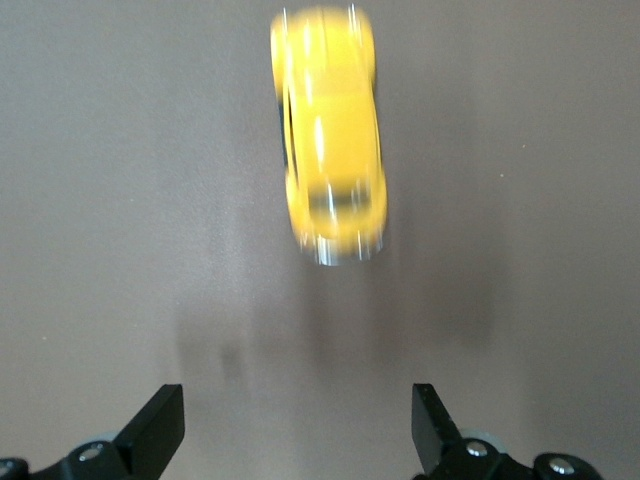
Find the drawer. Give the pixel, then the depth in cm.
drawer not found
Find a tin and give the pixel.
not in view
If I'm looking through this camera, how far away is the yellow beetle car in cm? Round it. Digits only.
14
Is it more than 30 centimeters from the camera to the surface at (199, 395)? True or false?
false
